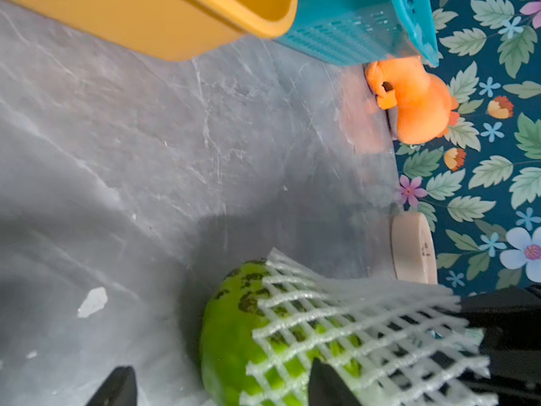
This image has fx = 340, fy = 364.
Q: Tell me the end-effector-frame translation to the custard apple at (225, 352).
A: 0.1 inches to the left / 1.4 inches down / 1.5 inches forward
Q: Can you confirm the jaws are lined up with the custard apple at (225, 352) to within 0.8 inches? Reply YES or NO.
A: NO
